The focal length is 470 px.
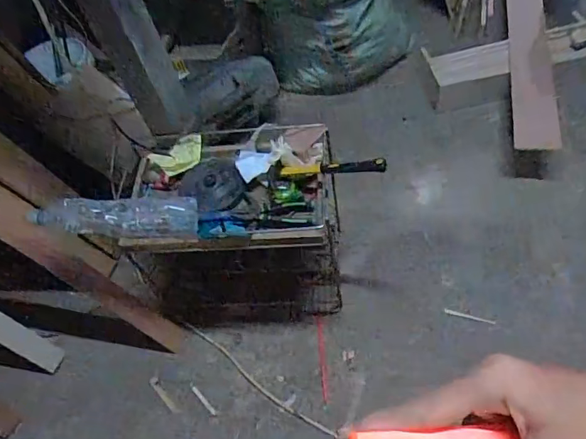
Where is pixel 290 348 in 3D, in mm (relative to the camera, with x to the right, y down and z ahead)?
(-6, 334, 1223)

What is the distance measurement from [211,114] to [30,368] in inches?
35.95

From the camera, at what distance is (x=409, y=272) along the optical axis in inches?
51.13

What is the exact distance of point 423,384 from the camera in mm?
1146

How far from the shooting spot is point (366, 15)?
4.874 feet

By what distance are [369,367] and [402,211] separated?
0.46 metres

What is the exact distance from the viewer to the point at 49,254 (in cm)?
107.3

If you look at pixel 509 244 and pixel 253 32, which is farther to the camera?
pixel 253 32

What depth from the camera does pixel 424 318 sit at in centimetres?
122.8

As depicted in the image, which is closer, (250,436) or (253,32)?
(250,436)

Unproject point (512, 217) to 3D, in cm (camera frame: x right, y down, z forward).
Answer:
(63.8, -0.5, 137.2)

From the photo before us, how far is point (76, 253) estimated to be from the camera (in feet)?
3.57

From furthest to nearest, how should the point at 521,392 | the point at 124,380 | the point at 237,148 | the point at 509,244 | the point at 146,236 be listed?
the point at 509,244 > the point at 124,380 > the point at 237,148 > the point at 146,236 > the point at 521,392

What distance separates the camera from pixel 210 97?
1.53m

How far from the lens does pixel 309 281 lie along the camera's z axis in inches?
50.54

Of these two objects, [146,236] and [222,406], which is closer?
[146,236]

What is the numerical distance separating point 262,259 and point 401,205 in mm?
437

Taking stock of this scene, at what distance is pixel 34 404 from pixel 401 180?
1163 millimetres

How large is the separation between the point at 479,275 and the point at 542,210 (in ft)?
1.02

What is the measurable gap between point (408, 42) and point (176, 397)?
1403 mm

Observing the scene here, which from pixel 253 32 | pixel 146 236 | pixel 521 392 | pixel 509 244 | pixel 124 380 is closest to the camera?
pixel 521 392

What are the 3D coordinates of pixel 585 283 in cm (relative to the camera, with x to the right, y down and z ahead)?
(76.9, 16.8, 124.4)

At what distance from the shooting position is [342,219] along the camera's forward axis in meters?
1.35
